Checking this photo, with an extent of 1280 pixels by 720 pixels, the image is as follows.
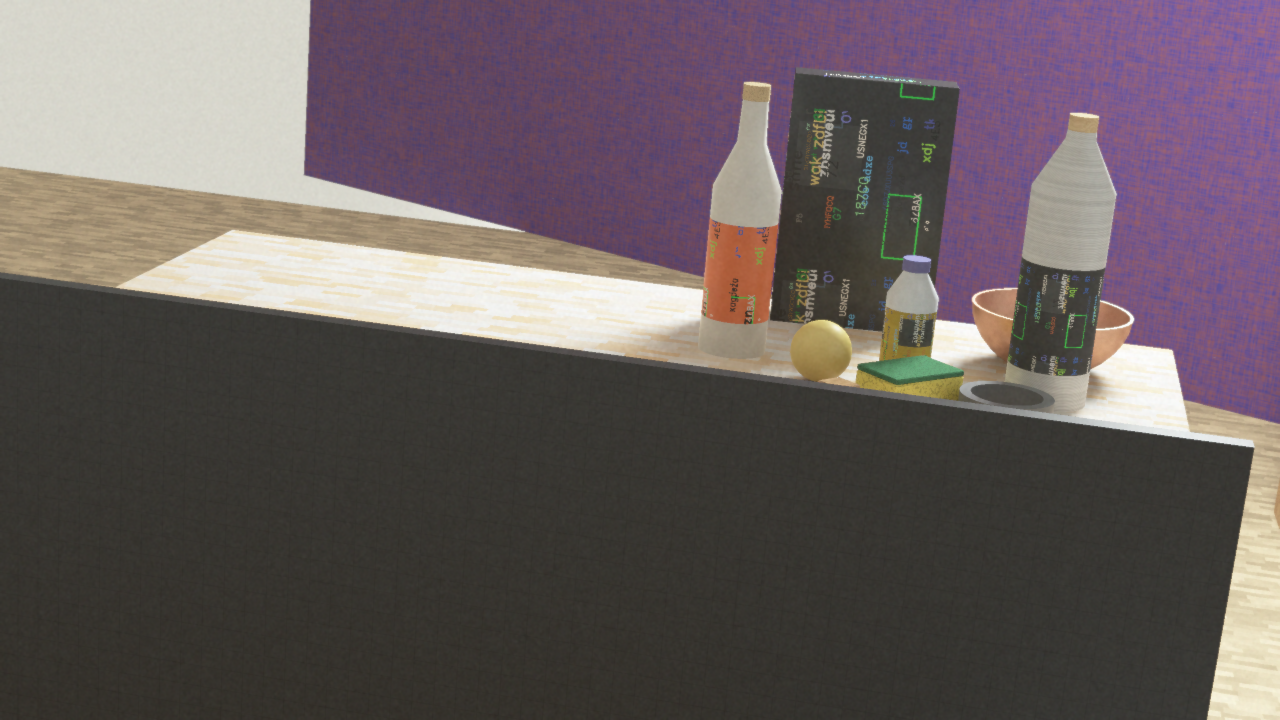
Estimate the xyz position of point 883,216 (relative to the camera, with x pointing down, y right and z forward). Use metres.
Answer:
(-0.169, 0.287, 2.373)

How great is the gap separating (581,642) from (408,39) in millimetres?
5620

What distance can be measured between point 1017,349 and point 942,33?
154.38 inches

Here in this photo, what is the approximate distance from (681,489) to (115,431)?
0.541 metres

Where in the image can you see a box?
[859, 192]

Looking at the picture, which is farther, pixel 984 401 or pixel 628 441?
pixel 984 401

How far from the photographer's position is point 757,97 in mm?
2184

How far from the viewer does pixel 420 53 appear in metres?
7.212

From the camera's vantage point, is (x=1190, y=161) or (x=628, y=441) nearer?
(x=628, y=441)

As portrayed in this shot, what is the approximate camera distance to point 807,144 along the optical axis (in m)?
2.357

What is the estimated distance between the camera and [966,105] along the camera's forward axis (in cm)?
591.4

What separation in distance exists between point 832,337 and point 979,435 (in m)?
0.434

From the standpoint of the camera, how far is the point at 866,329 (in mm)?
2411

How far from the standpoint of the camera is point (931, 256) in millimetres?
2381

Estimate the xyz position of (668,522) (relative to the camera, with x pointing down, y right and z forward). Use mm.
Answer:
(146, 26, 1806)

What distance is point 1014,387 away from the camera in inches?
84.14

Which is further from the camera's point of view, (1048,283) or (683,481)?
(1048,283)

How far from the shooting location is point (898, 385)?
6.802 feet
